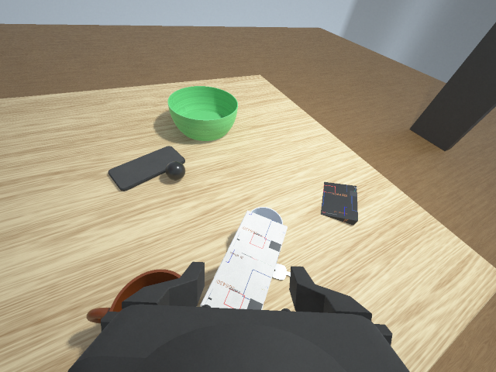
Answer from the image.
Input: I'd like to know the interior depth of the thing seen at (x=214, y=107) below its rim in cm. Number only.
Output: 6.6
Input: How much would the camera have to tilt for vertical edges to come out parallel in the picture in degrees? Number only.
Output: 48
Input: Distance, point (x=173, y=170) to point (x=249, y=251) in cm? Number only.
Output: 27.2
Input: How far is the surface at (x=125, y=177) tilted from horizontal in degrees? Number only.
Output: 0
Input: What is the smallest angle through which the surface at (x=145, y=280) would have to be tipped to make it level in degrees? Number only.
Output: 89
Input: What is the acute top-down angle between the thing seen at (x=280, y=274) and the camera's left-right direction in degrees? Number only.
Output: 14
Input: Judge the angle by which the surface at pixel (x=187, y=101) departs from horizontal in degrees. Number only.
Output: 77
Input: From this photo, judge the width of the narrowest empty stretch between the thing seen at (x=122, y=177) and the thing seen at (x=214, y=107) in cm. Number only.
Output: 5.0
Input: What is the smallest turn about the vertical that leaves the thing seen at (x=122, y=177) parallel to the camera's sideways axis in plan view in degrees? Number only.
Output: 44
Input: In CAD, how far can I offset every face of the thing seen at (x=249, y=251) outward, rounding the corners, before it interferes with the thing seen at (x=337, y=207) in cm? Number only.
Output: 17.0
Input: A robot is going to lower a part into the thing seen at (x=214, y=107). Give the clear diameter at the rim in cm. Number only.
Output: 17.0
